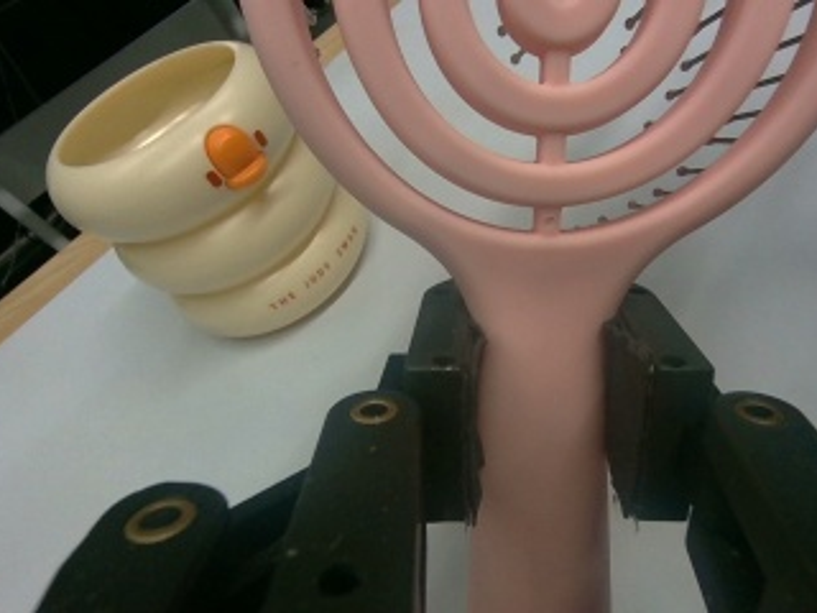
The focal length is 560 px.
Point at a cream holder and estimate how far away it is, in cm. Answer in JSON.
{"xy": [187, 174], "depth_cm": 19.1}
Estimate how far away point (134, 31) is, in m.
1.469
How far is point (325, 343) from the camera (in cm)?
24.7
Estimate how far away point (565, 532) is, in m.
0.091
